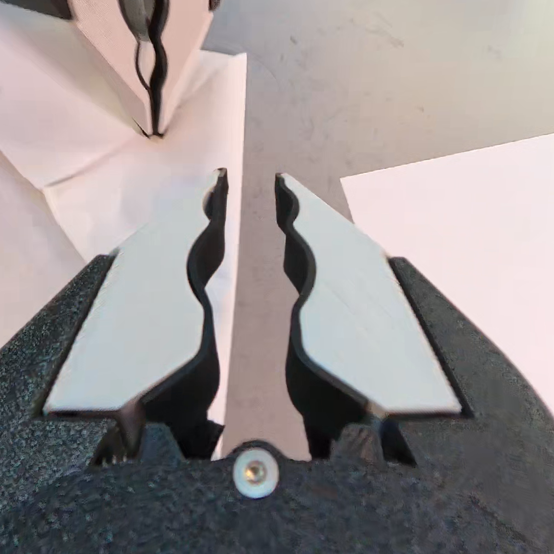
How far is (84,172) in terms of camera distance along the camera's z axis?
0.184 m

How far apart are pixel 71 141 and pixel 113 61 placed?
0.169 feet

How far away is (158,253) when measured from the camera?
0.095 meters

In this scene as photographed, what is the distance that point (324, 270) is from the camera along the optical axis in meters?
0.093

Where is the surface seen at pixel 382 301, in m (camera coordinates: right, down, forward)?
(0.022, 0.004, 0.087)

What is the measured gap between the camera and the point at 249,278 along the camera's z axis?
20.4 centimetres

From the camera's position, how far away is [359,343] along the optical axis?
7.8 centimetres

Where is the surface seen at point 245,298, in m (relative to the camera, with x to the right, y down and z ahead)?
(-0.017, 0.009, 0.203)

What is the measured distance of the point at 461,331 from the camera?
0.082 m

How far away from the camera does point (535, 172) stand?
273mm

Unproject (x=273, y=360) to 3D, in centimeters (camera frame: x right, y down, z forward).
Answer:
(-0.3, 3.9, 20.4)

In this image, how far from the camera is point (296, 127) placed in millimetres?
222

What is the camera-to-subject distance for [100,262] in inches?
3.61

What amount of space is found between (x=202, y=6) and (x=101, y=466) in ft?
0.559
